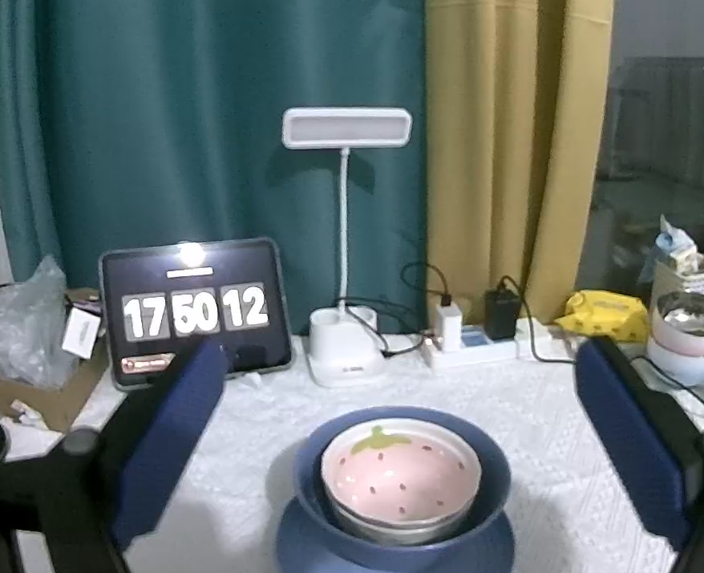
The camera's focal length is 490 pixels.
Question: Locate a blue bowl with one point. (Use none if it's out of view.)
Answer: (483, 494)

